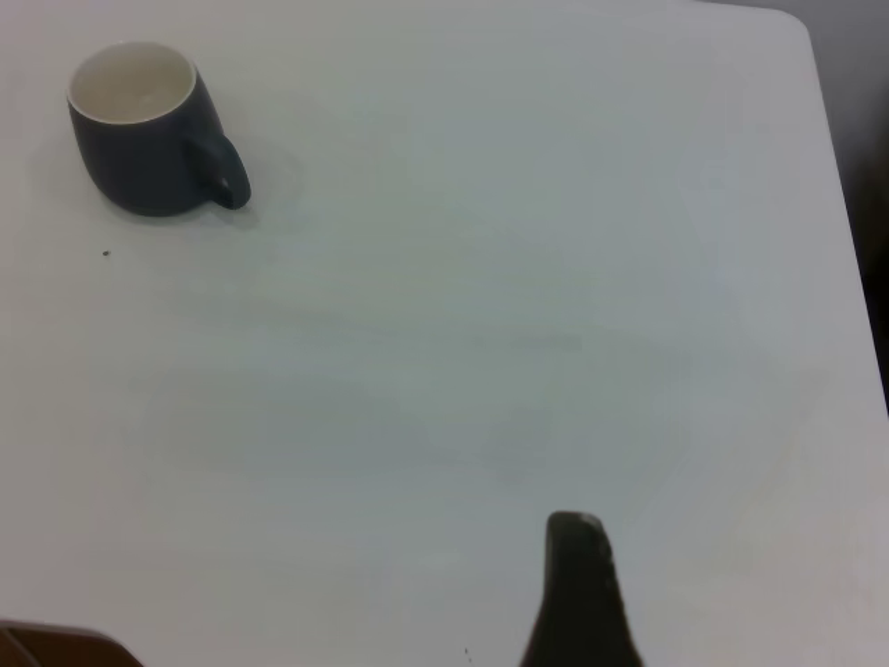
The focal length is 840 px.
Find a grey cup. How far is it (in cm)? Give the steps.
Position in the image: (146, 154)
Endpoints: (87, 169), (214, 108)
Size in pixels = √((214 - 87)² + (169 - 108)²) = 141 px
Actual size ≈ 9.5 cm
Depth = focal length × actual size / size in pixels = 840 × 9.5 / 141 = 56.6 cm
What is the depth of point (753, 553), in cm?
48.5
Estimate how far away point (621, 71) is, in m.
0.69
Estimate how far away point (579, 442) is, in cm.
51.8
